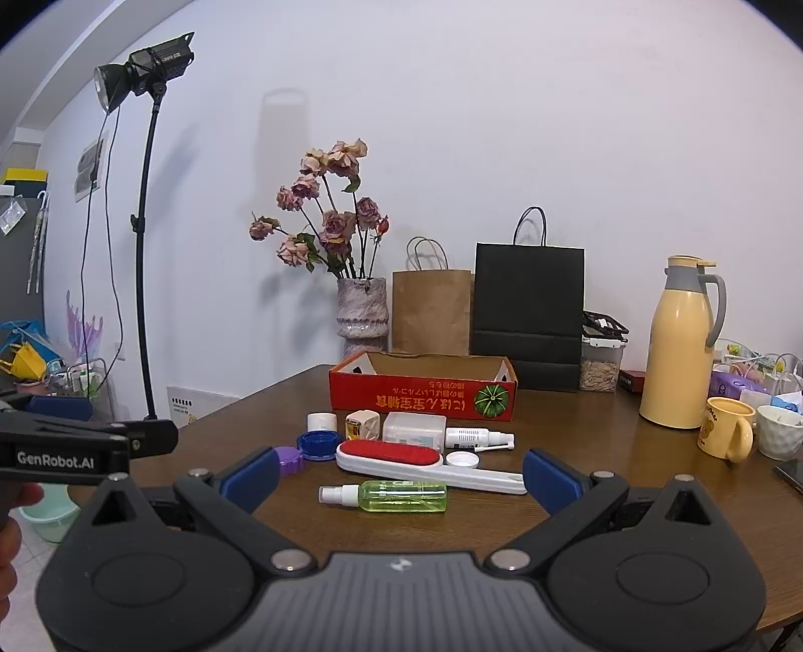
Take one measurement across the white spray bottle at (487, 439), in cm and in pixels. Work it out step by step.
Real span ≈ 9.9 cm
Edges: (444, 439), (514, 440)
Span in pixels = sqrt((514 - 444)^2 + (440 - 439)^2) = 70 px
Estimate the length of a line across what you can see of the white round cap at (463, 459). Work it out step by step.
Real span ≈ 4.2 cm
Edges: (445, 457), (479, 461)
Span in pixels = sqrt((479 - 445)^2 + (461 - 457)^2) = 34 px
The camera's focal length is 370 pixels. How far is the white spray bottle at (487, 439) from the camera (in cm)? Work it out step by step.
Depth = focal length * real span / span in pixels = 370 * 9.9 / 70 = 52.3 cm
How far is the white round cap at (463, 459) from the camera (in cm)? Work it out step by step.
Depth = focal length * real span / span in pixels = 370 * 4.2 / 34 = 45.7 cm
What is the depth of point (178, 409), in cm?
130.7
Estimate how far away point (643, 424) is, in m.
0.571
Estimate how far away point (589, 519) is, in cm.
6.6
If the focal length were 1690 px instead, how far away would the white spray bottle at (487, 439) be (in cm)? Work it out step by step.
Depth = focal length * real span / span in pixels = 1690 * 9.9 / 70 = 239.0 cm
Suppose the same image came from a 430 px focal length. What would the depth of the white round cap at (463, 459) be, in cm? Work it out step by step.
Depth = focal length * real span / span in pixels = 430 * 4.2 / 34 = 53.1 cm
